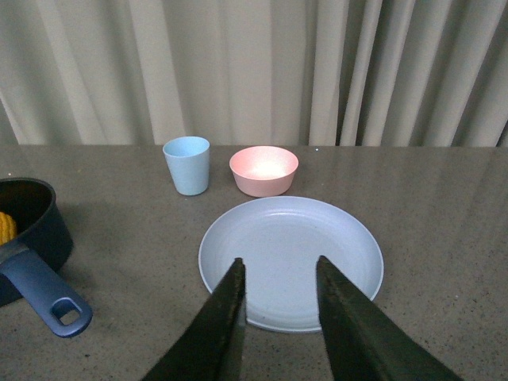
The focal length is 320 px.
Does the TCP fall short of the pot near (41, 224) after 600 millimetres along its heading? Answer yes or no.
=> no
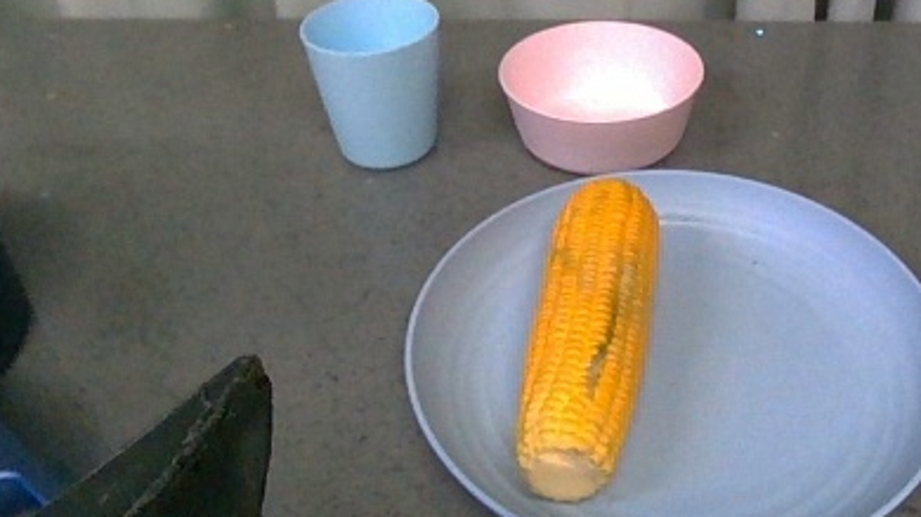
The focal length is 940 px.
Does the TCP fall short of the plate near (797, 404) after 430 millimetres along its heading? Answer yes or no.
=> no
